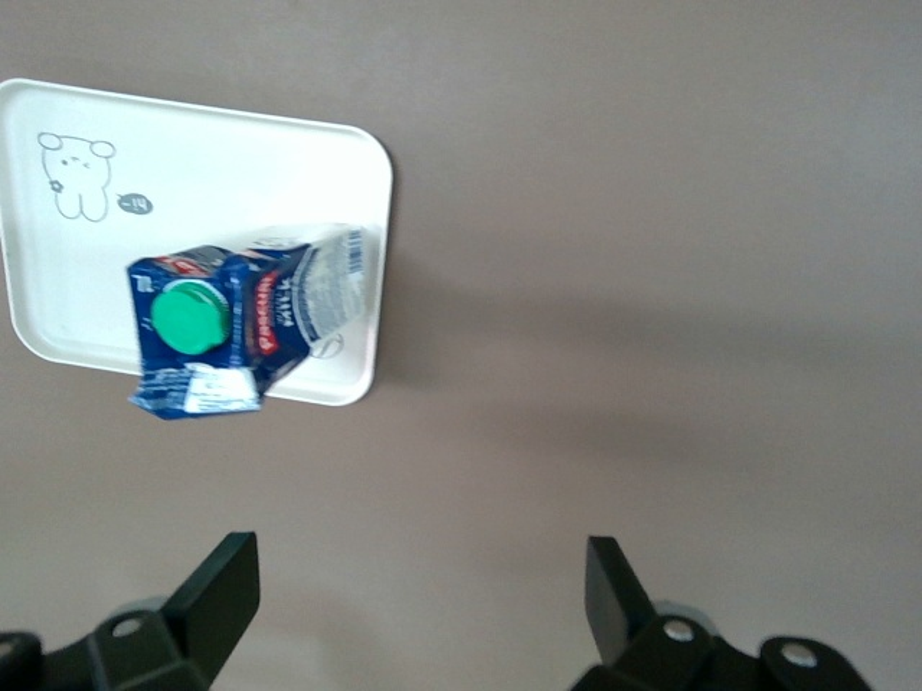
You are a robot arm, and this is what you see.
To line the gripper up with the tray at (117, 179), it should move 25.9 centimeters to the left and 16.0 centimeters up.
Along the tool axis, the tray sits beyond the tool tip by 29.2 centimeters.
